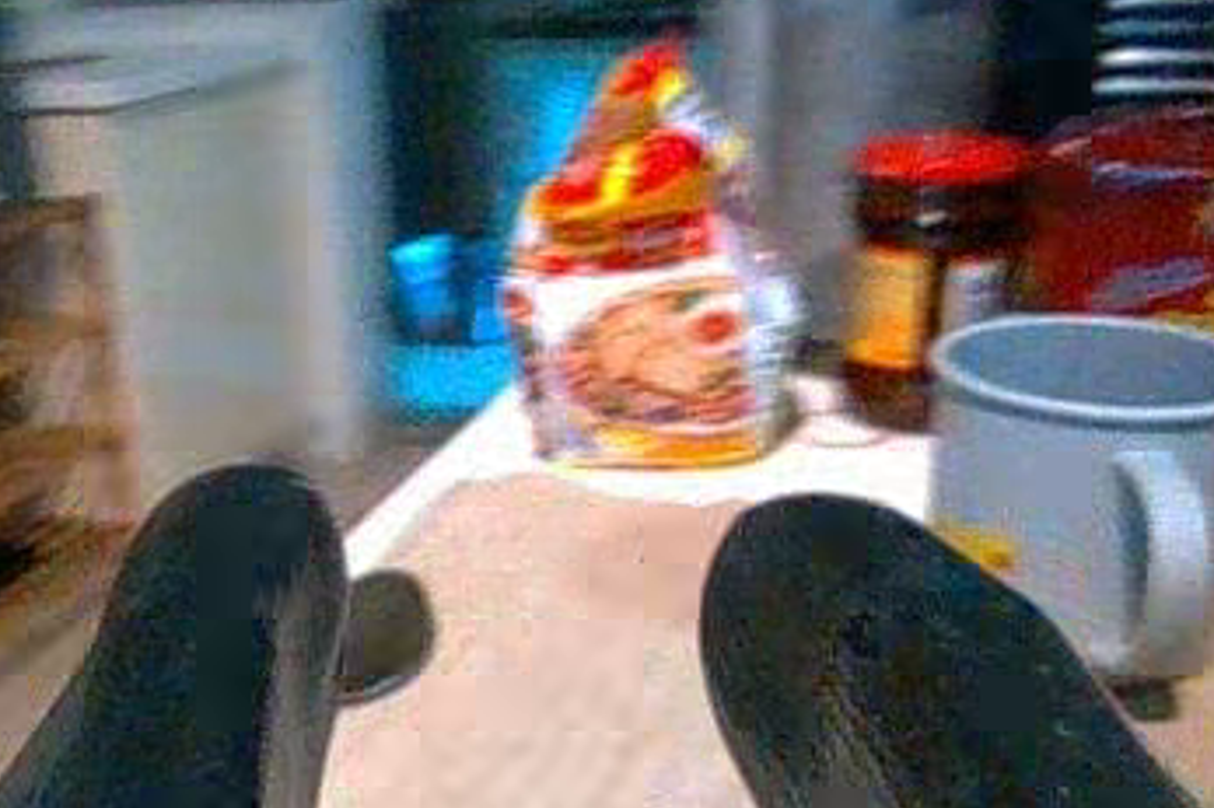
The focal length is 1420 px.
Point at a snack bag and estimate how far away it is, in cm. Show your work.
Location: (648, 309)
Edge pixels: (602, 93), (687, 465)
Size in the image = sqrt((687 - 602)^2 + (465 - 93)^2) = 382 px
True size: about 13.8 cm
Depth = focal length * true size / size in the image = 1420 * 13.8 / 382 = 51.3 cm
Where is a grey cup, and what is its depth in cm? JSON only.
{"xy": [1100, 435], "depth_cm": 33.4}
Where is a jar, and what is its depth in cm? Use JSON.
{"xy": [935, 190], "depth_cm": 50.4}
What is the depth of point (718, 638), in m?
0.101
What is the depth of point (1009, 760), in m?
0.067
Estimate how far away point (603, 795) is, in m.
0.331
